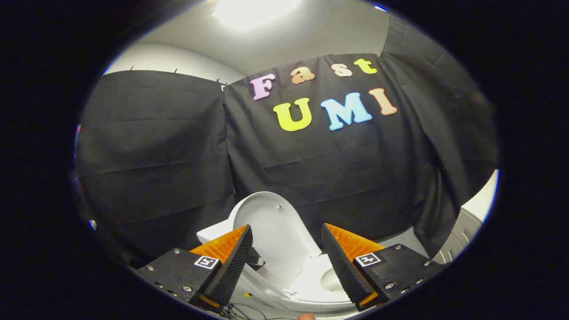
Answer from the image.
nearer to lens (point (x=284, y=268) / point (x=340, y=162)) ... Point (x=284, y=268).
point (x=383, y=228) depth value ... 94.5 centimeters.
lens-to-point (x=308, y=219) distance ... 109.6 centimeters.
